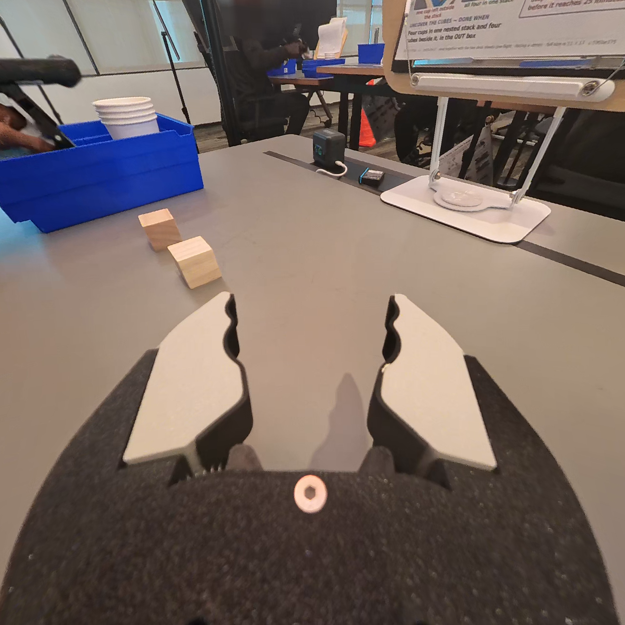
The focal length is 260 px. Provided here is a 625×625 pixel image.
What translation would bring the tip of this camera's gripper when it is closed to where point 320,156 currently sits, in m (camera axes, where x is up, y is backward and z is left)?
(0.339, -0.442, -0.018)

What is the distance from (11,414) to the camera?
20.3 cm

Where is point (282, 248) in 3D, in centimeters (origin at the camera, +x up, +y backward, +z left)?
(8.8, -35.9, 4.1)

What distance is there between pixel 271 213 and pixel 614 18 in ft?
1.325

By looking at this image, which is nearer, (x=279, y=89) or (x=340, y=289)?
(x=340, y=289)

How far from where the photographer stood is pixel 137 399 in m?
0.070

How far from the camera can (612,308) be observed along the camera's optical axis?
26.1 cm

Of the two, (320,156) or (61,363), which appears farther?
(320,156)

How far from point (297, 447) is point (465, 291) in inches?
9.30

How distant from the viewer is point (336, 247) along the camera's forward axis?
35.5 centimetres

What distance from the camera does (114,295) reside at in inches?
11.80

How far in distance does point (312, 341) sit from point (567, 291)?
279mm

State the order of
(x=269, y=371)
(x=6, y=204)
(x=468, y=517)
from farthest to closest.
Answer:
(x=6, y=204) → (x=269, y=371) → (x=468, y=517)

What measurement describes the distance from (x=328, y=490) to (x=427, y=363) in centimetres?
5.1

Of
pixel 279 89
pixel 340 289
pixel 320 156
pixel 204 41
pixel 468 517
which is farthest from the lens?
pixel 279 89

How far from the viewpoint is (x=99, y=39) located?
334.2 cm

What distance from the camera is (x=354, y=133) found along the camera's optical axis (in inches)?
91.21

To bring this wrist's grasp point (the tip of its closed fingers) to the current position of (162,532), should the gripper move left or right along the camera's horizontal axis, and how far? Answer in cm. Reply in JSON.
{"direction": "left", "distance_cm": 2.5}

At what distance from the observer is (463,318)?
259mm

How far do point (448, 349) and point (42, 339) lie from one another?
35.3cm

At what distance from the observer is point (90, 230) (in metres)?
0.412

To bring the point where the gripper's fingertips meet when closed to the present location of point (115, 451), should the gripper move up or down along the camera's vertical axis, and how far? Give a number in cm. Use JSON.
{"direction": "down", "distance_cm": 4.0}

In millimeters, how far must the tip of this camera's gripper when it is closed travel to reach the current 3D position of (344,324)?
121

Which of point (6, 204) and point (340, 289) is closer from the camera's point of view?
point (340, 289)

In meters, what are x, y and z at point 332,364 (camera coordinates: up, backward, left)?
(-0.045, -0.226, -0.018)

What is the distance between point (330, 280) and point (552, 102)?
0.301 metres

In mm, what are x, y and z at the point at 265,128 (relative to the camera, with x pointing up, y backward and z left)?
(1599, -2274, 411)
